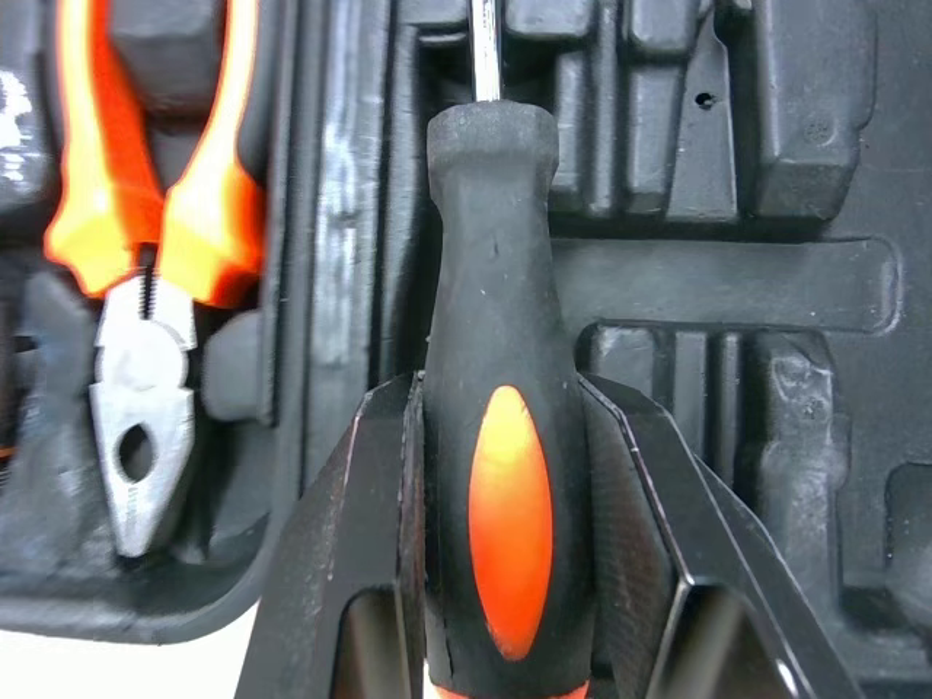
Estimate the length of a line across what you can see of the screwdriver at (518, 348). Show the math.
Actual span: about 2.0 cm
Edges: (429, 350), (572, 348)
Span in the image = sqrt((572 - 429)^2 + (350 - 348)^2) = 143 px
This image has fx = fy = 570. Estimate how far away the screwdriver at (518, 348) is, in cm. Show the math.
Distance from the camera = focal length * actual span / span in the image = 570 * 2.0 / 143 = 8.0 cm
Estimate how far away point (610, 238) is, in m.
0.120
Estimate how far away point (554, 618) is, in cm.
7.3
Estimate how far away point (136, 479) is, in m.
0.118
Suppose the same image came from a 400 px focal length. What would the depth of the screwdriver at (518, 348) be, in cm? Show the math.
Distance from the camera = focal length * actual span / span in the image = 400 * 2.0 / 143 = 5.6 cm
